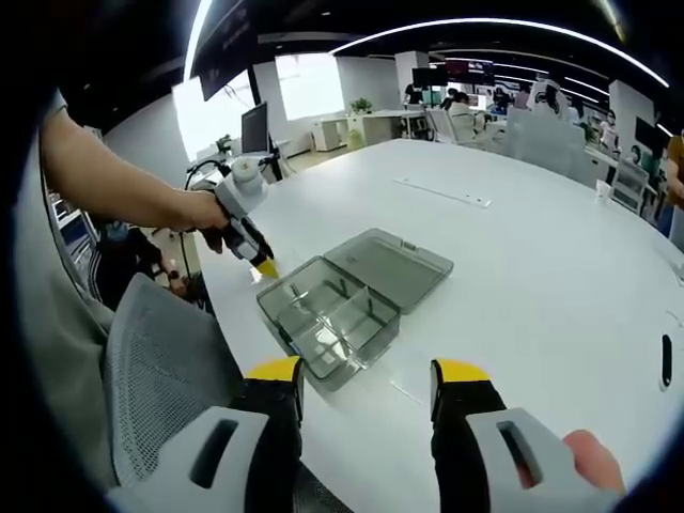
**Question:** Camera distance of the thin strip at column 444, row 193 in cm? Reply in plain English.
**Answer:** From where the picture was taken, the thin strip at column 444, row 193 is about 54.7 centimetres away.

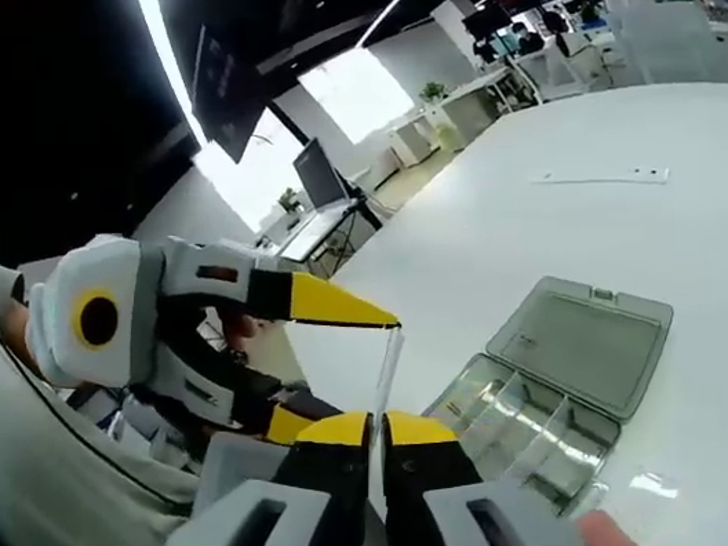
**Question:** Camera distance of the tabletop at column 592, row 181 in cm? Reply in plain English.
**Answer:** From where the picture was taken, the tabletop at column 592, row 181 is about 37.0 centimetres away.

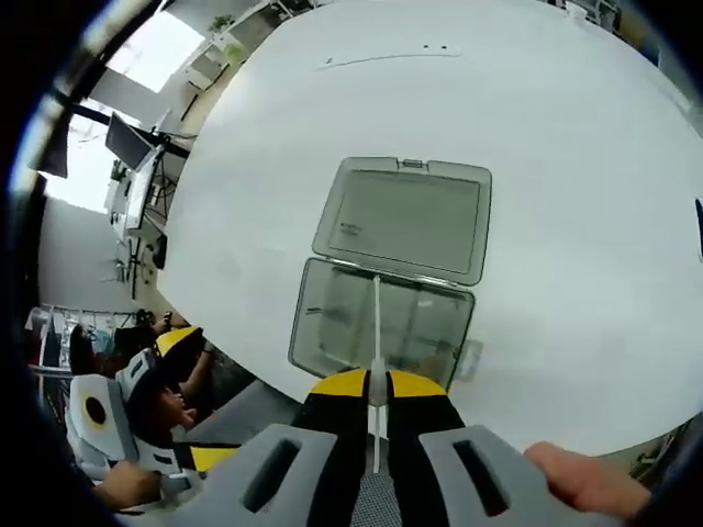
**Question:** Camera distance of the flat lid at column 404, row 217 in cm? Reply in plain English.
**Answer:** From where the picture was taken, the flat lid at column 404, row 217 is about 22.4 centimetres away.

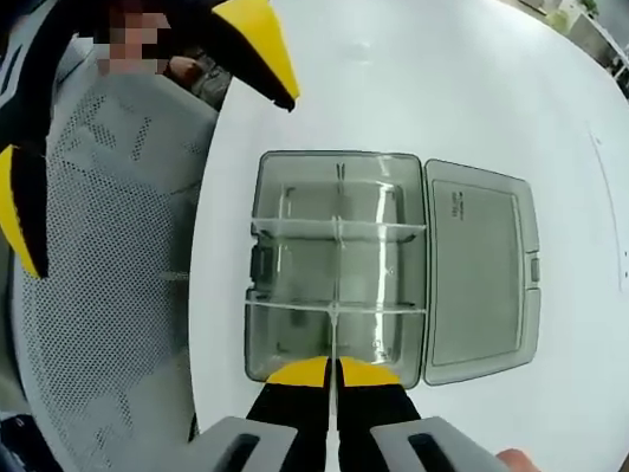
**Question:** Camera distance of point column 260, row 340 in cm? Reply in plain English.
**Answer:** From where the picture was taken, point column 260, row 340 is about 16.6 centimetres away.

